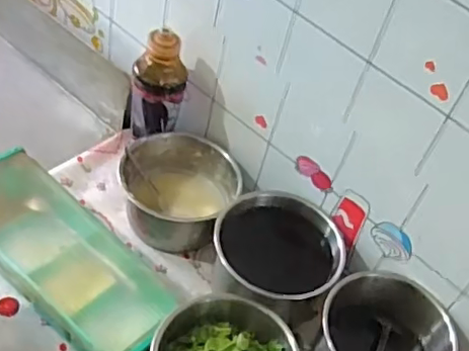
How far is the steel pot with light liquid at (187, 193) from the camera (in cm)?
78.6
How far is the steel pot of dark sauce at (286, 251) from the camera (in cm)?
72.6
